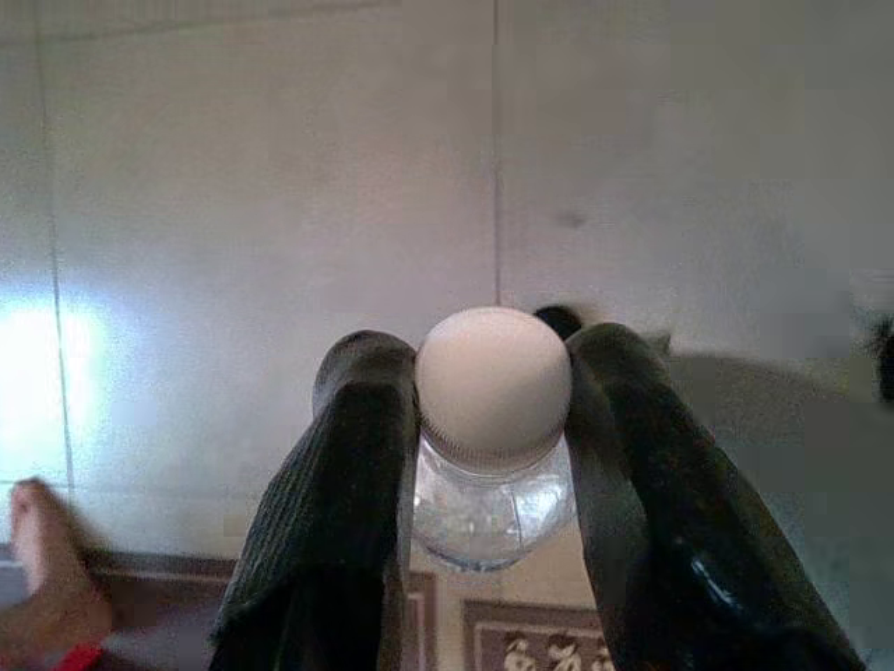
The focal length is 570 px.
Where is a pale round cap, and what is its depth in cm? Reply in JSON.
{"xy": [492, 364], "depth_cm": 8.9}
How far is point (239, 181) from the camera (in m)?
0.691
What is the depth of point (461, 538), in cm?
11.3
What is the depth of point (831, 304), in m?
0.589
